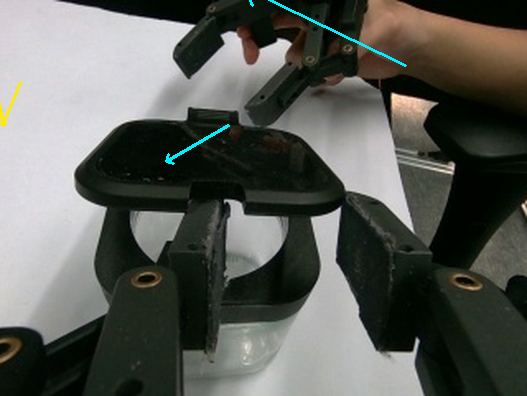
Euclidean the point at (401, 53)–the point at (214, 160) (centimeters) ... 25.1
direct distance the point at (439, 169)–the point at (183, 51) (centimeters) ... 131.3
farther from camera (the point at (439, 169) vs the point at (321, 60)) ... point at (439, 169)
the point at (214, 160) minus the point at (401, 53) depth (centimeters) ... -18.7
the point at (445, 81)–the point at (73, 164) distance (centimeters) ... 31.7
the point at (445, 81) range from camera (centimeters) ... 32.5
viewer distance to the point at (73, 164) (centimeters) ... 24.3
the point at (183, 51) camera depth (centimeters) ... 25.4
